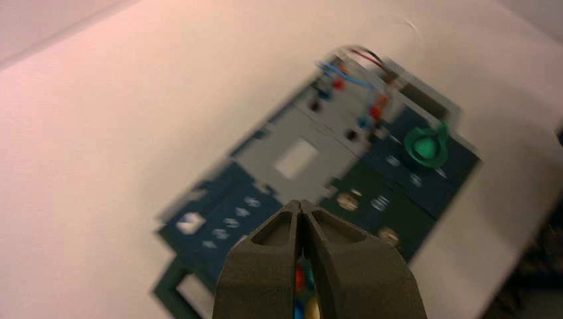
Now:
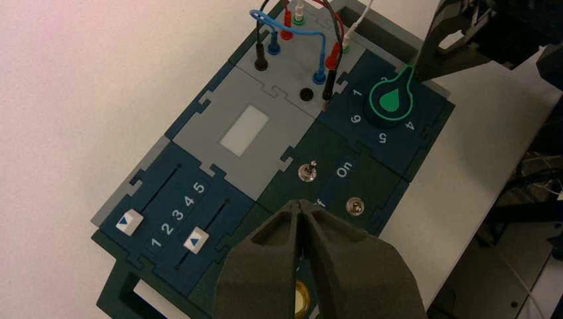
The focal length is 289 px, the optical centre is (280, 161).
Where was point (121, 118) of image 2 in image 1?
[185, 138]
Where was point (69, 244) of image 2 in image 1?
[124, 241]
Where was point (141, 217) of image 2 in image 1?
[204, 220]
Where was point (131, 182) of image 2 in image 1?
[197, 191]
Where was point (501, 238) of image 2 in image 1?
[525, 304]
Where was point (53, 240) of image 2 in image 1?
[111, 235]
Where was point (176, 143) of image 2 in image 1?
[237, 162]
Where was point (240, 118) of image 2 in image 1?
[294, 148]
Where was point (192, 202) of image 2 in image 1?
[247, 214]
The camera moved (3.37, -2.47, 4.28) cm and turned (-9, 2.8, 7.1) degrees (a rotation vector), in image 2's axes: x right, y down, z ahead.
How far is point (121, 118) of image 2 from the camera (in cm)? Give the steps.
In image 1: (185, 138)
Lens distortion: small
Without the rotation = (185, 138) rotated by (9, -2.8, -7.1) degrees = (162, 104)
Shift in x = 162 − 121 = 41 px
Pixels from centre = 162 − 280 = -118 px
Depth = (focal length × move right − pixels from centre × move ahead) / shift = (289 × 3.37 − (-118) × 4.28) / 41 = (973.93 − (-505.04)) / 41 = 1478.97 / 41 = 36.1 cm
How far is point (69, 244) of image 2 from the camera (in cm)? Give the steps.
In image 1: (124, 241)
Lens distortion: small
Without the rotation = (124, 241) rotated by (9, -2.8, -7.1) degrees = (120, 214)
Shift in x = 120 − 69 = 51 px
Pixels from centre = 120 − 280 = -160 px
Depth = (focal length × move right − pixels from centre × move ahead) / shift = (289 × 3.37 − (-160) × 4.28) / 51 = (973.93 − (-684.8)) / 51 = 1658.73 / 51 = 32.5 cm
